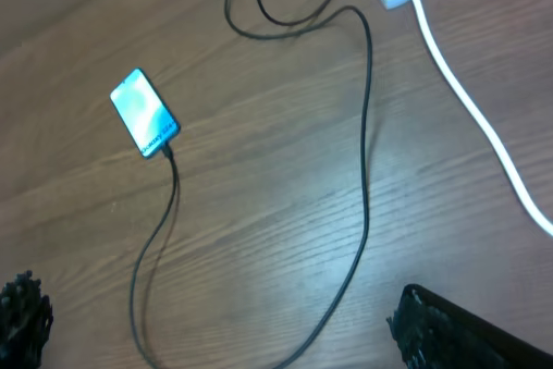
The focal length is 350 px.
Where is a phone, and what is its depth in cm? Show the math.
Position in the image: (151, 124)
Endpoints: (125, 124), (162, 100)
Size in pixels = sqrt((162 - 125)**2 + (124 - 100)**2) = 44 px
Actual size ~ 7.4 cm
Distance from the camera = focal length * actual size / size in pixels = 350 * 7.4 / 44 = 58.9 cm
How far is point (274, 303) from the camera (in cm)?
41.1
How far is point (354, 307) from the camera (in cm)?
37.5
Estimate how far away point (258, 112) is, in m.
0.487
